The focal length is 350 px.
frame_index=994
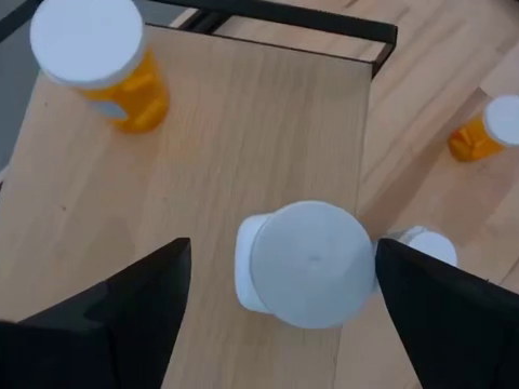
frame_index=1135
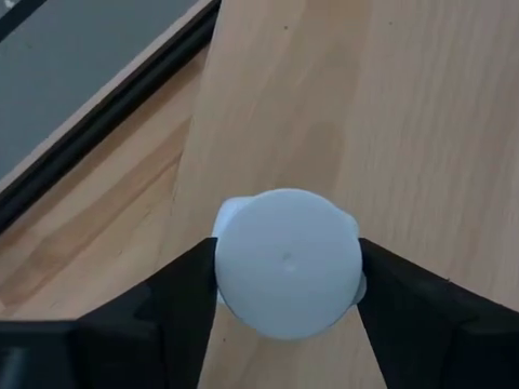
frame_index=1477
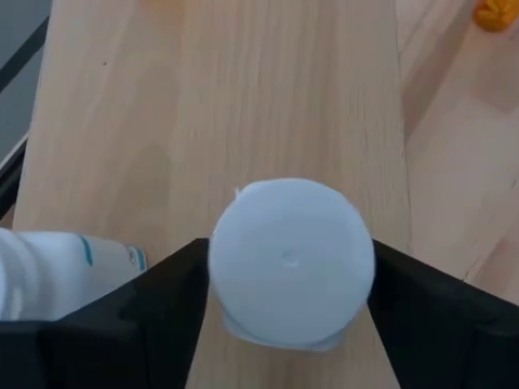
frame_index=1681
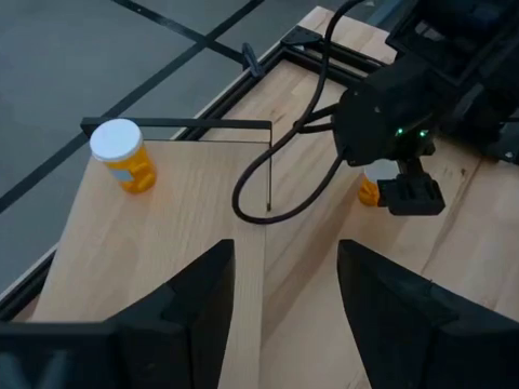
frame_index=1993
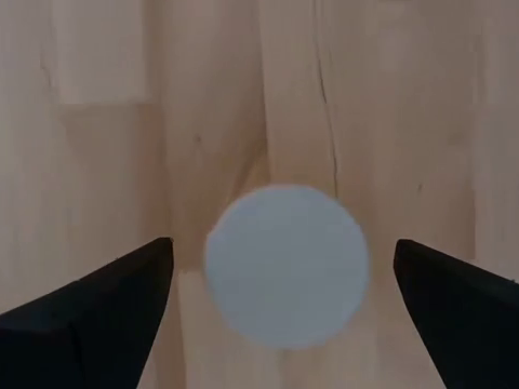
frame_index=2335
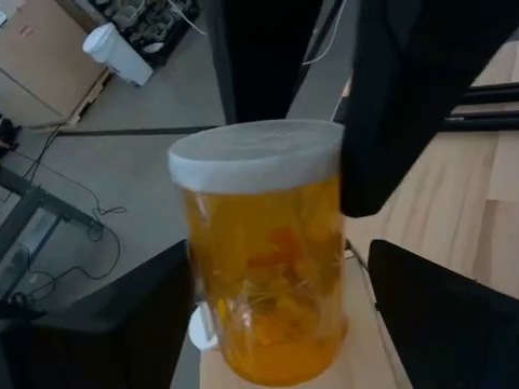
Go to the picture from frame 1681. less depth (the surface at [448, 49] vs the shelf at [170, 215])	The surface at [448, 49]
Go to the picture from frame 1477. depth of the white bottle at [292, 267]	80 mm
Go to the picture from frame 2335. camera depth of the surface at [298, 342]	84 mm
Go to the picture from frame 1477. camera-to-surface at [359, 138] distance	175 mm
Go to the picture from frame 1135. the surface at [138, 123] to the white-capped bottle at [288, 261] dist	290 mm
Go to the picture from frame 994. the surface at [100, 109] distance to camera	168 mm
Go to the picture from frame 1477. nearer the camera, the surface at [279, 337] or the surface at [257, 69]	The surface at [279, 337]
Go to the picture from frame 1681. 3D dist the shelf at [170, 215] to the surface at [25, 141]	1752 mm
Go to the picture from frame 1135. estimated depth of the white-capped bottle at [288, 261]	89 mm
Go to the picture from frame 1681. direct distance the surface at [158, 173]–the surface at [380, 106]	227 mm
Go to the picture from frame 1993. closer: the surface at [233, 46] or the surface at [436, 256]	The surface at [436, 256]
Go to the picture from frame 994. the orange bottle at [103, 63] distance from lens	137 mm
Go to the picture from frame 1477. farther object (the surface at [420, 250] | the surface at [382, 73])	The surface at [420, 250]
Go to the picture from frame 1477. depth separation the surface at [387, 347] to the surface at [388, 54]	94 mm
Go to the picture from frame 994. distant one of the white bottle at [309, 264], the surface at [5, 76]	The surface at [5, 76]
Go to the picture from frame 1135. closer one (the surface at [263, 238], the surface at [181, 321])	The surface at [181, 321]
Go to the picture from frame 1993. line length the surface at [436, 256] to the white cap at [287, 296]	41 mm
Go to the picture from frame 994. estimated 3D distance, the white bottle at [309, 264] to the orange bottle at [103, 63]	110 mm
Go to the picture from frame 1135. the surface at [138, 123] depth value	337 mm
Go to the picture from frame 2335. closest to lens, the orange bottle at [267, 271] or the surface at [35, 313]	The orange bottle at [267, 271]
